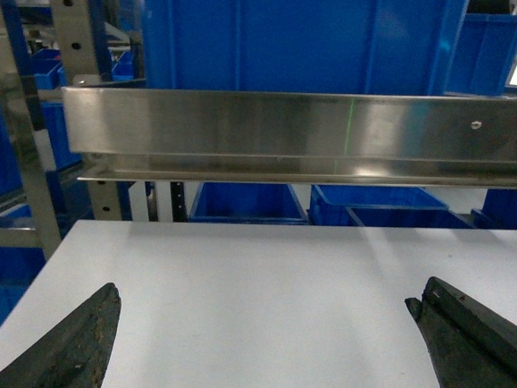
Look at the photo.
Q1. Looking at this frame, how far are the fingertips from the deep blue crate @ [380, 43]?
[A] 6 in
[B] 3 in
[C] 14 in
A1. C

